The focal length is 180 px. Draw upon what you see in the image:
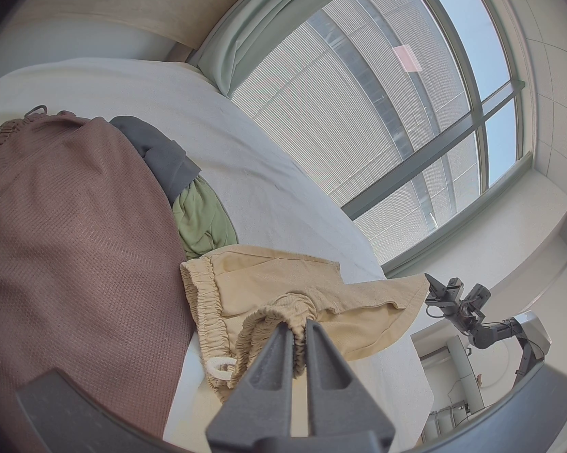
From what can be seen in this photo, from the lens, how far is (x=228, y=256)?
0.22 metres

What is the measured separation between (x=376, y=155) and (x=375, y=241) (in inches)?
34.99

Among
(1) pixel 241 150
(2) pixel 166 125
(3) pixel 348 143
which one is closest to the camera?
(2) pixel 166 125

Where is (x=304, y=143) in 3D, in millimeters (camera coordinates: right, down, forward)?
(141, -569, 1139)

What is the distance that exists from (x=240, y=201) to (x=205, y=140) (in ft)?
0.54

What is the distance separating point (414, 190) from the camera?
1.34 m

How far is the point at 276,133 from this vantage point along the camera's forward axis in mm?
1092

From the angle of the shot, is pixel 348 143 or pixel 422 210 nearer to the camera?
pixel 348 143

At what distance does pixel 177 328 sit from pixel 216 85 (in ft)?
3.42

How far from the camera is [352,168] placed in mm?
1262

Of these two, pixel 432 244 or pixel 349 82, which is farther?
pixel 432 244

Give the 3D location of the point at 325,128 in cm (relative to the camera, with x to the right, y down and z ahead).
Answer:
(27.7, -66.4, 107.2)

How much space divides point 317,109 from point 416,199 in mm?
1232

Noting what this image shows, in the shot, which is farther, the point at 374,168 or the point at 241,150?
the point at 374,168

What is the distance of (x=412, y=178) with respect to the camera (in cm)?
126.7

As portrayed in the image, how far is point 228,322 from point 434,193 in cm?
200.8

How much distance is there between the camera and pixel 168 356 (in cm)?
11.0

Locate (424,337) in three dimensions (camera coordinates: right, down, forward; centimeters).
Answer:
(179.0, 142.9, 159.3)

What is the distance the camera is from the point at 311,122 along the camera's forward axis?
104.7 cm

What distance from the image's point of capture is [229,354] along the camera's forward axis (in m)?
0.14

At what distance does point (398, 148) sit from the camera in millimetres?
1167

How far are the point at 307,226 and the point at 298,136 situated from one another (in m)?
0.83

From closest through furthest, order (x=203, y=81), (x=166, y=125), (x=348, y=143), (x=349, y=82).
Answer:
(x=166, y=125)
(x=203, y=81)
(x=349, y=82)
(x=348, y=143)
